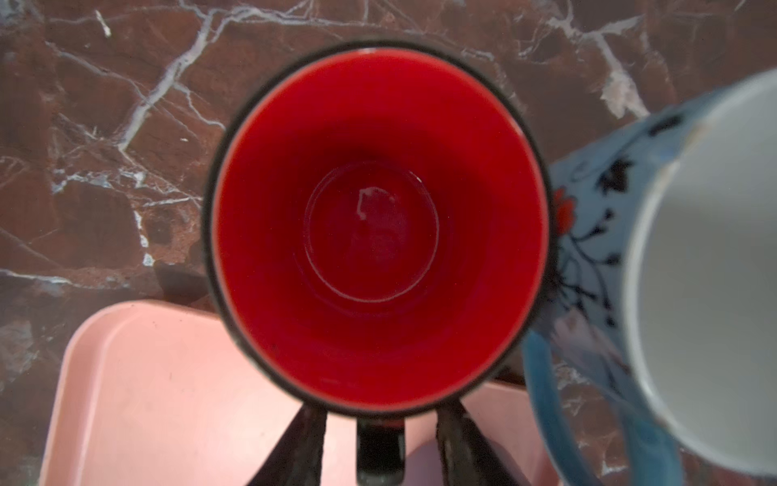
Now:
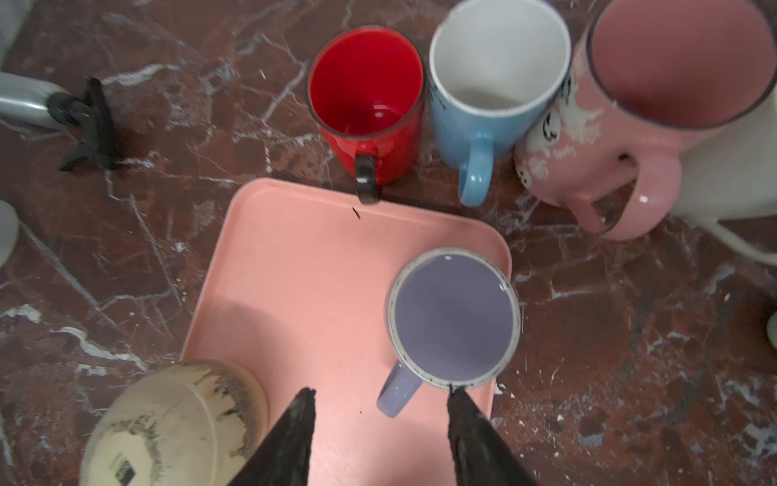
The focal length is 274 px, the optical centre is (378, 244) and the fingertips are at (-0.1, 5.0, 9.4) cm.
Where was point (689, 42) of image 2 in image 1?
out of view
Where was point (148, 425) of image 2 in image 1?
out of view
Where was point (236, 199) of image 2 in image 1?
[79, 338]
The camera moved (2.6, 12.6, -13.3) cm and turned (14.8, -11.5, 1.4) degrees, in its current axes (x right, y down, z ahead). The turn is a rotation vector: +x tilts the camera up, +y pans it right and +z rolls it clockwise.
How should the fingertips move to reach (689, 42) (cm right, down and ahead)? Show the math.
Same point in image 1: out of view, so can't triangulate
Depth by eye ≈ 15.3 cm
Right of the camera ≈ 17.4 cm
Down from the camera ≈ -10.6 cm
Offset = (right, down, depth) - fingertips = (17.4, -10.6, 15.3) - (-0.1, 5.0, 9.4) = (17.5, -15.6, 5.9) cm
Between the fingers? no
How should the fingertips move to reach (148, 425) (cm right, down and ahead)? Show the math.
Same point in image 1: out of view, so can't triangulate
Depth by eye ≈ 16.5 cm
Right of the camera ≈ -13.9 cm
Down from the camera ≈ 10.2 cm
Offset = (right, down, depth) - fingertips = (-13.9, 10.2, 16.5) - (-0.1, 5.0, 9.4) = (-13.8, 5.2, 7.1) cm
Between the fingers? no
